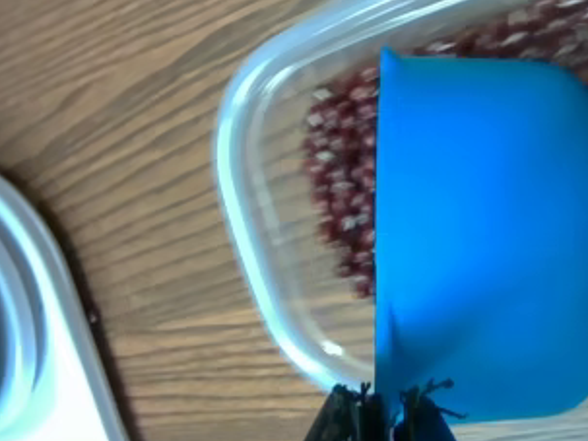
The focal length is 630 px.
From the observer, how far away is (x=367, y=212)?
0.209m

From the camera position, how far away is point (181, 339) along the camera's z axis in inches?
12.46

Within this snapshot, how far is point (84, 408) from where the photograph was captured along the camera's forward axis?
1.081 feet

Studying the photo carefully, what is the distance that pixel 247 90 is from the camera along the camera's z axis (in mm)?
180

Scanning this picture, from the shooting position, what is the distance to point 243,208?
19.1cm

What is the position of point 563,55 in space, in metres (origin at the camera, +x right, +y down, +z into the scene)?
(0.074, -0.046, 0.163)

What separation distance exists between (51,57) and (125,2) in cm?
5.2

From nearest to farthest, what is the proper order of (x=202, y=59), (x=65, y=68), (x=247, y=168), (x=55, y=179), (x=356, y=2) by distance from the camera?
(x=356, y=2) → (x=247, y=168) → (x=202, y=59) → (x=65, y=68) → (x=55, y=179)

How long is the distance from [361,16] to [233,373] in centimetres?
19.7

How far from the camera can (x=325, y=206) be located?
0.214 m

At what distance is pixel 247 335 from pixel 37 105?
15.0 cm

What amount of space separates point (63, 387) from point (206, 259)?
10.1cm

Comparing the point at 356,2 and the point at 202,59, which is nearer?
the point at 356,2

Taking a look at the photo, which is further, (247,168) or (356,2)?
(247,168)

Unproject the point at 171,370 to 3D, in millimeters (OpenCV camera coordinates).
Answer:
(-58, 73, 325)

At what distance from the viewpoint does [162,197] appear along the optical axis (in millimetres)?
300

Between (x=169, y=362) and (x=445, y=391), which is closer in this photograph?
(x=445, y=391)

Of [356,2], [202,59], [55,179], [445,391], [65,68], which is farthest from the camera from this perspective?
[55,179]

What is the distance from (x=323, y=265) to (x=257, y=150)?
1.84 inches

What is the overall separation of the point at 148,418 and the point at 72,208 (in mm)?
113

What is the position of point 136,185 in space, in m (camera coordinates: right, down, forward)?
(-0.071, -0.016, 0.306)

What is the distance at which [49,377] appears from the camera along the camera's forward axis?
330 millimetres

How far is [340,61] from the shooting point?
180mm
